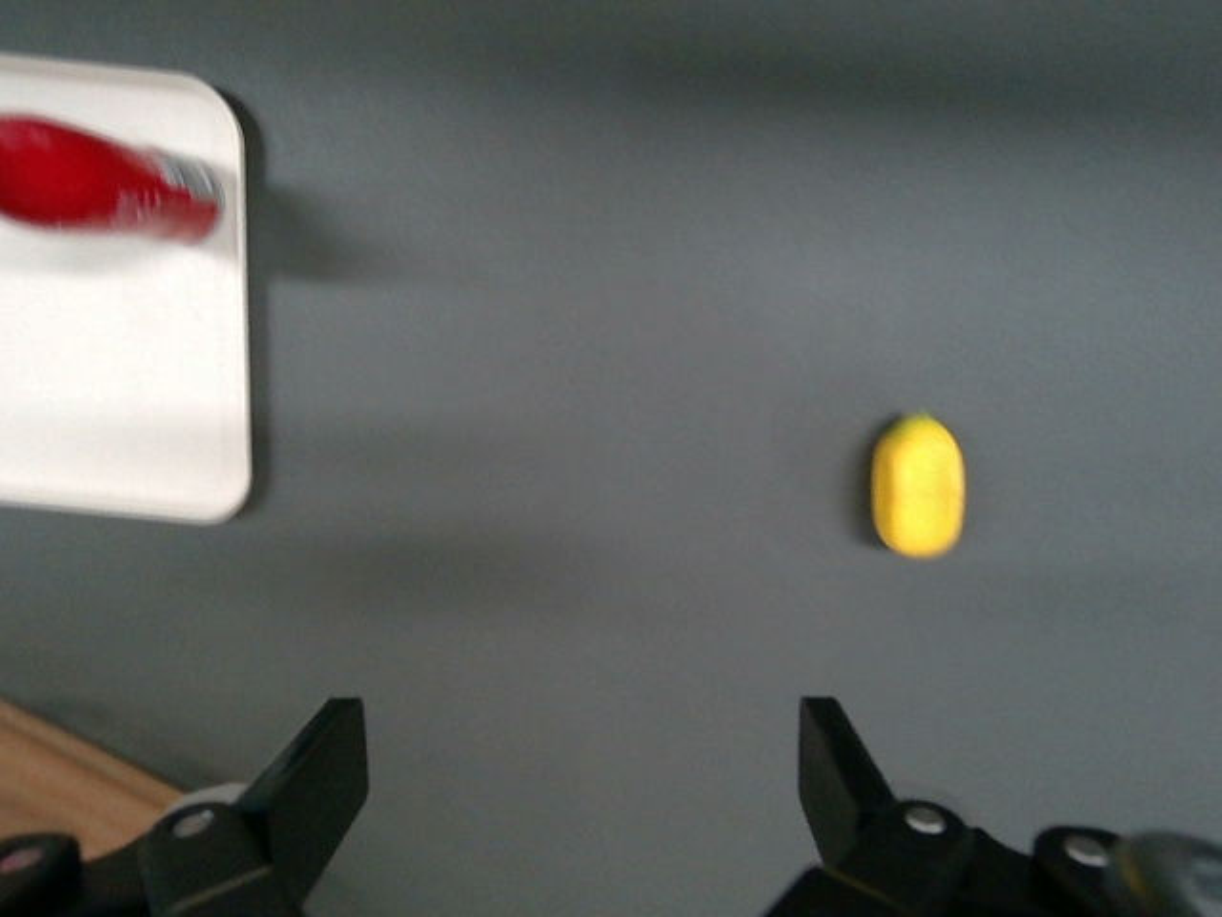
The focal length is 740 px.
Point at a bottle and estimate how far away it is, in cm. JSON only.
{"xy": [69, 176], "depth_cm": 32.1}
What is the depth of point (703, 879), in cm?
54.7
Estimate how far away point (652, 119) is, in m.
0.42
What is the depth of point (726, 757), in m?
0.52
